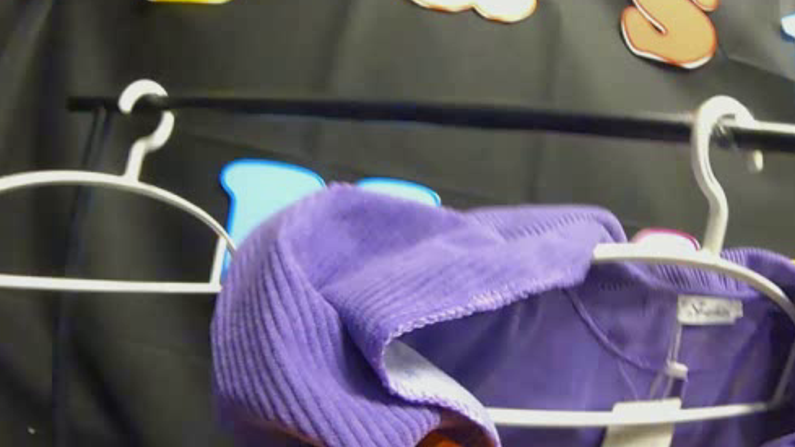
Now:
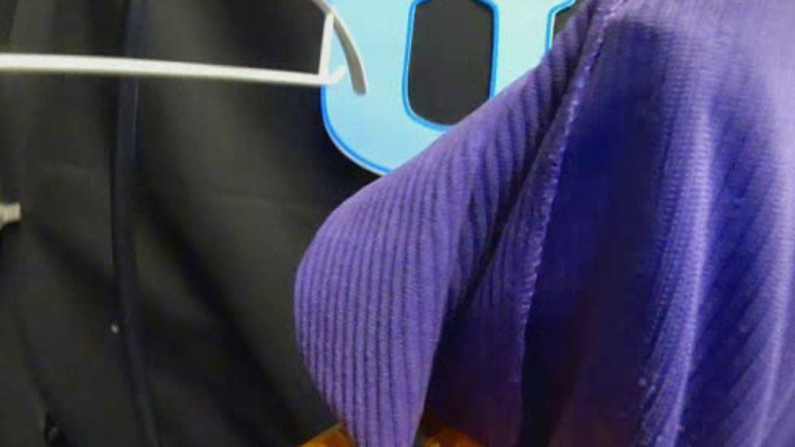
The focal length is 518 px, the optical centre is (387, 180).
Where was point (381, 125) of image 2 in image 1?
hidden
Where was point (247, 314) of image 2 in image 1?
[145, 436]
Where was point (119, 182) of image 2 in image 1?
[57, 341]
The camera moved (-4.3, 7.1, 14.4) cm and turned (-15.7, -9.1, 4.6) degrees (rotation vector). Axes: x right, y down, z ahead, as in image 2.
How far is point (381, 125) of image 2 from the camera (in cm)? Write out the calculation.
Same point in image 1: hidden, so can't triangulate
Depth ≈ 59.6 cm
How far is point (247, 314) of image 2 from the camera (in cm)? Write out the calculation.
Same point in image 1: (145, 436)
Lens distortion: too large to triangulate
Depth ≈ 65.6 cm
